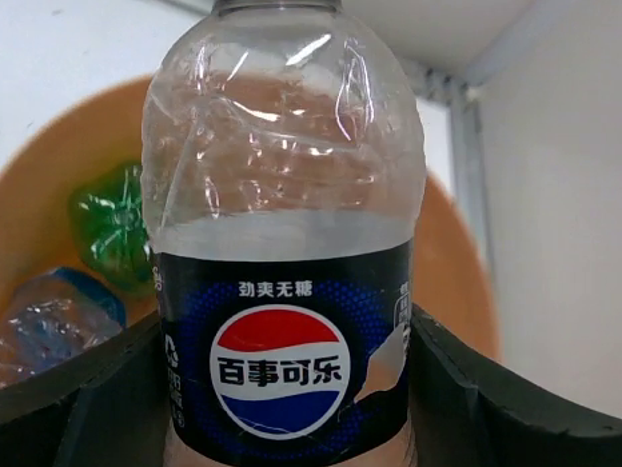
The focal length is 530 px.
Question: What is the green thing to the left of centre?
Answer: It looks like the bottom of a green plastic bottle.

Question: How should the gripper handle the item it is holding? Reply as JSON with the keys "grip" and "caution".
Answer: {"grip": "Hold it around the middle with gentle, even pressure", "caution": "The thin plastic can dent or crumple if squeezed too hard"}

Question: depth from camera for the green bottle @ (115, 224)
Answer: 0.247 metres

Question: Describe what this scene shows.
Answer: A dark gripper holds a clear plastic bottle with a black label in front of the camera. Behind it is a round orange container with a green item and a clear, bluish plastic item inside. The surroundings are pale white and grey.

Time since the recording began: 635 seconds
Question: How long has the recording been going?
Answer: 635 seconds

